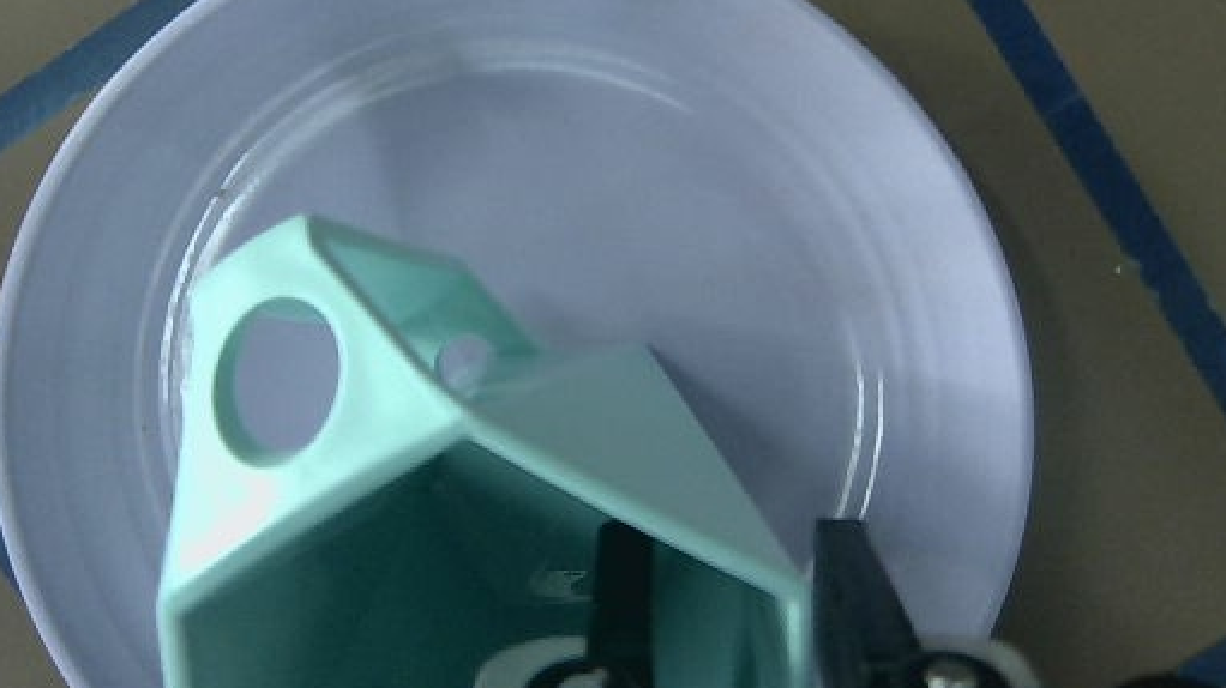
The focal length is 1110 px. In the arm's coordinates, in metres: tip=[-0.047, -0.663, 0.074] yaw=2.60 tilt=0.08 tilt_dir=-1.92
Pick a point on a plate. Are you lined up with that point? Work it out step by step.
Plate: at (569, 101)
Going straight down, the gripper lands at: (733, 590)
Offset right in the image ≈ -0.029 m
Offset up in the image ≈ 0.074 m
Image right, in the arm's axes = (cos(yaw), sin(yaw)) = (cos(2.60), sin(2.60)) = (-0.857, 0.516)
Image up, in the arm's axes = (-sin(yaw), cos(yaw)) = (-0.516, -0.857)
Move = offset right · image right + offset up · image up = -0.029 · (-0.857, 0.516) + 0.074 · (-0.516, -0.857) = (-0.013, -0.078) m
Goal = tip + move = (-0.047, -0.663) + (-0.013, -0.078) = (-0.060, -0.741) m
Distance to move = √((-0.013)² + (-0.078)²) = 0.079 m
Lined up (within 0.02 m)? 0.079 ≥ 0.02, so no
